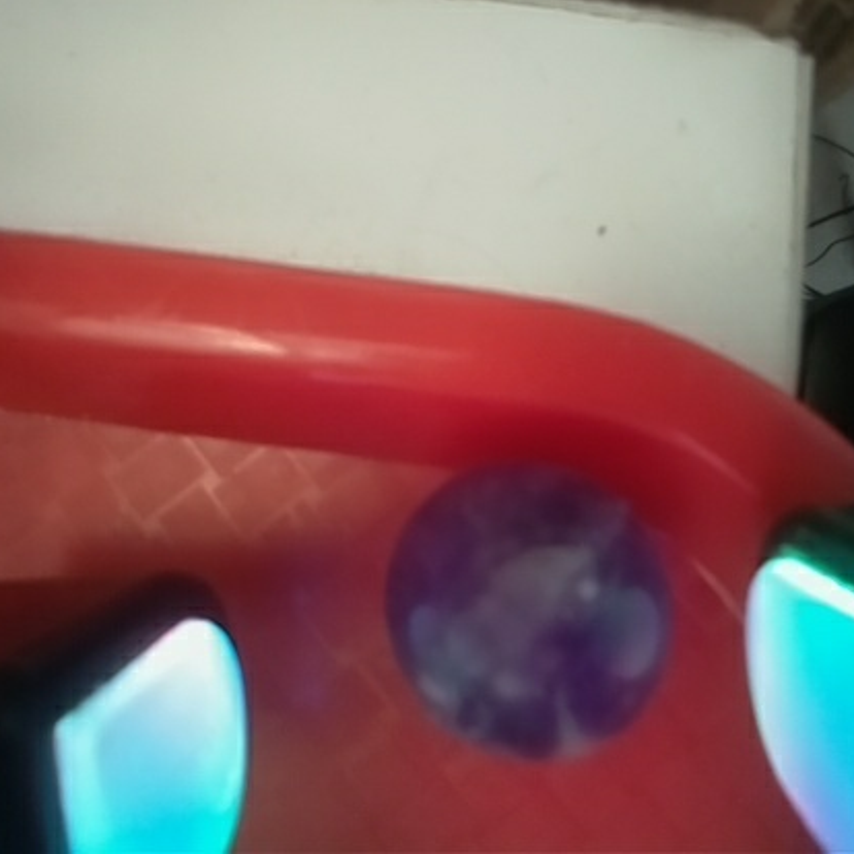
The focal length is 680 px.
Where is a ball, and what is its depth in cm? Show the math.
Pixel: (529, 611)
Edges: (514, 466), (543, 758)
Span in pixels = sqrt((543 - 514)**2 + (758 - 466)**2) = 293 px
True span ~ 2.6 cm
Distance = focal length * true span / span in pixels = 680 * 2.6 / 293 = 6.0 cm
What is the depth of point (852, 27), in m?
0.090
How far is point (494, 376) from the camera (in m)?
0.065
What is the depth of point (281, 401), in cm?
7.0
